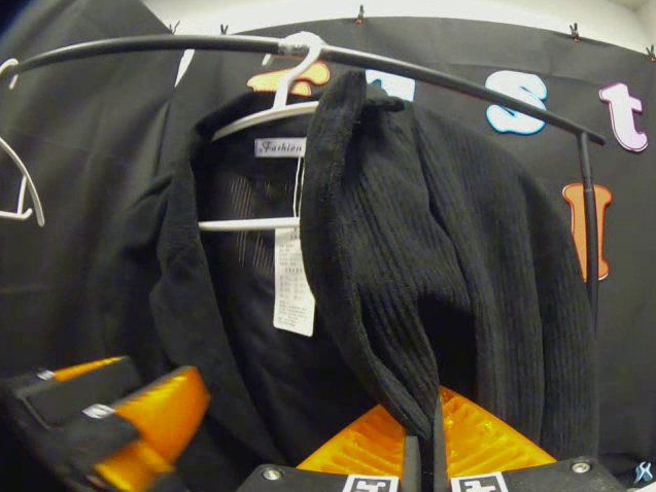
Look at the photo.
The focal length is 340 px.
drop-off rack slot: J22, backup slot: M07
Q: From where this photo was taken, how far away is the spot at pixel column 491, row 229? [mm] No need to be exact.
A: 154 mm.
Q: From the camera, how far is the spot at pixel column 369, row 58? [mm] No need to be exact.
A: 270 mm.
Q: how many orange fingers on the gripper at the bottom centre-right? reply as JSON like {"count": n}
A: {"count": 2}
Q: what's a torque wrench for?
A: It tightens a bolt or nut to a set torque.
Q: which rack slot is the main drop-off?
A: The main drop-off is slot J22.
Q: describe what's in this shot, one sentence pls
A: A black ribbed garment hangs open on a rail in front of a dark backdrop with colourful letters, with orange gripper fingers at the bottom.
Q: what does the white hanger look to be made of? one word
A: Plastic
